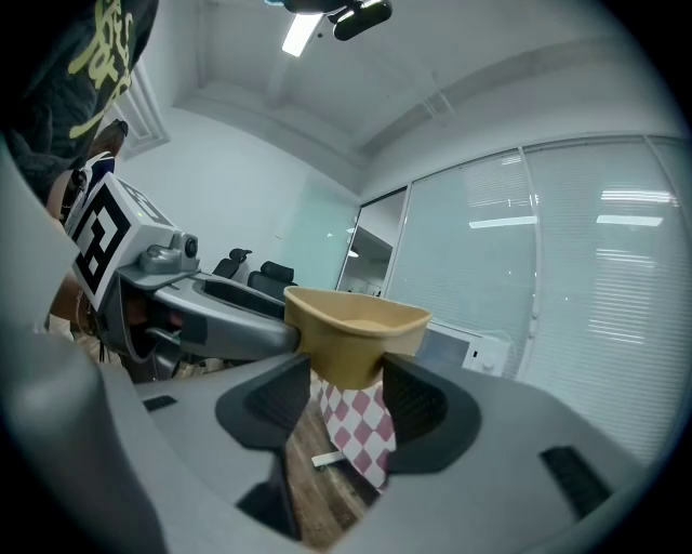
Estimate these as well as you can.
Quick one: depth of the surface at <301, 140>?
The camera is 179.9 centimeters from the surface at <301, 140>.
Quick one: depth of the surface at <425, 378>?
The camera is 6.5 centimeters from the surface at <425, 378>.
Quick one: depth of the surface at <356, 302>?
The camera is 19.6 centimeters from the surface at <356, 302>.
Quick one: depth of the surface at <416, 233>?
The camera is 143.2 centimeters from the surface at <416, 233>.
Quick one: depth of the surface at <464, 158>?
The camera is 119.1 centimeters from the surface at <464, 158>.
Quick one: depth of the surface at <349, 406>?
The camera is 53.3 centimeters from the surface at <349, 406>.
